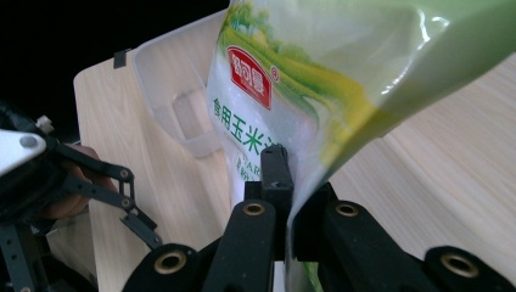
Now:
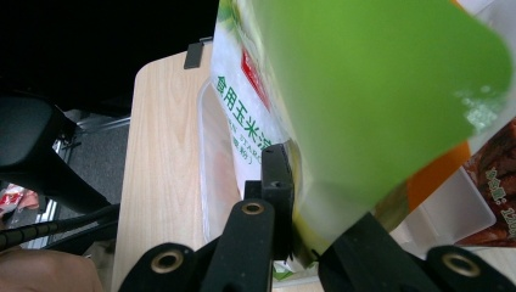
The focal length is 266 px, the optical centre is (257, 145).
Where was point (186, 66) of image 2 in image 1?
[115, 67]
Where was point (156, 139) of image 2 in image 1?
[102, 114]
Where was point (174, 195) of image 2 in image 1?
[124, 141]
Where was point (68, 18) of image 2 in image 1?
out of view
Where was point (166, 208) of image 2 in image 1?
[119, 150]
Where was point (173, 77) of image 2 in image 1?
[106, 75]
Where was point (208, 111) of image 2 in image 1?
[139, 66]
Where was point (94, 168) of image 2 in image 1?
hidden
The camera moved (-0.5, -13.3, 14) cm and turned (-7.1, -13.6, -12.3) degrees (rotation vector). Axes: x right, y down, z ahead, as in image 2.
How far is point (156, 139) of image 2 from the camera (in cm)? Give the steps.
Same point in image 1: (102, 114)
Lens distortion: small
With the camera's turn undone = (102, 114) rotated by (7.1, 13.6, 12.3) degrees = (187, 61)
Parallax in y = 61 − 139 = -78 px
Pixels from centre = 61 − 145 = -84 px
Depth = (focal length × move down − pixels from centre × move ahead) ÷ parallax = (266 × (-13.3) − (-84) × 14) ÷ (-78) = (-3537.8 − (-1176)) ÷ (-78) = -2361.8 ÷ (-78) = 30.3 cm
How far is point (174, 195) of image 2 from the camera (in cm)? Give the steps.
Same point in image 1: (124, 141)
Lens distortion: small
With the camera's turn undone = (124, 141) rotated by (7.1, 13.6, 12.3) degrees = (201, 90)
Parallax in y = 90 − 195 = -105 px
Pixels from centre = 90 − 145 = -55 px
Depth = (focal length × move down − pixels from centre × move ahead) ÷ parallax = (266 × (-13.3) − (-55) × 14) ÷ (-105) = (-3537.8 − (-770)) ÷ (-105) = -2767.8 ÷ (-105) = 26.4 cm
